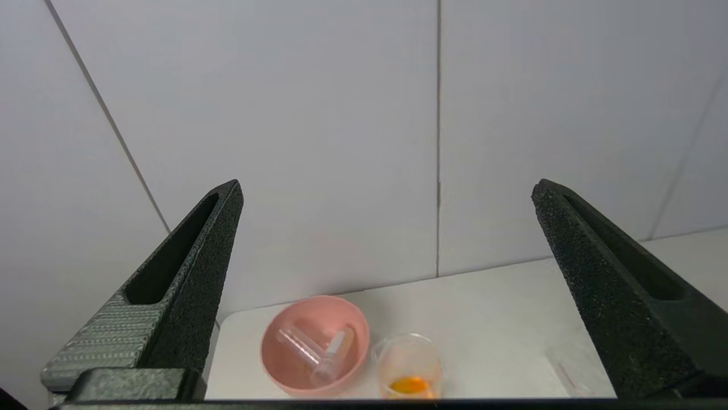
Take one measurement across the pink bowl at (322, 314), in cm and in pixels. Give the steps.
Actual size ≈ 14.7 cm
Edges: (261, 346), (368, 346)
Size in the image = 368 − 261 = 107 px
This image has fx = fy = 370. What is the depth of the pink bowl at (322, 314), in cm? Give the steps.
Depth = focal length × actual size / size in the image = 370 × 14.7 / 107 = 50.8 cm
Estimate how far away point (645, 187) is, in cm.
59.1
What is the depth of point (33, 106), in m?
0.414
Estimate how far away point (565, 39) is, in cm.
44.2
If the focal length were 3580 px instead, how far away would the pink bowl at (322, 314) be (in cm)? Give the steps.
Depth = focal length × actual size / size in the image = 3580 × 14.7 / 107 = 491.8 cm
